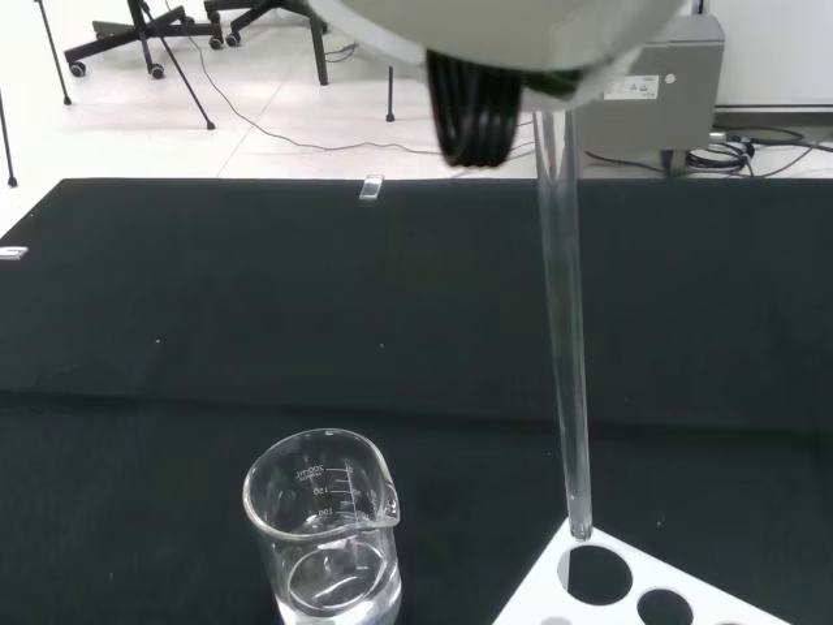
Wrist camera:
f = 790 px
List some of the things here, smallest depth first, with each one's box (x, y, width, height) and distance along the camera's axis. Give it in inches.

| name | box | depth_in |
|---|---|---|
| glass beaker | [243, 428, 158, 197] | 16.6 |
| gray metal box | [575, 14, 150, 140] | 82.7 |
| black office chair base | [64, 0, 159, 78] | 135.8 |

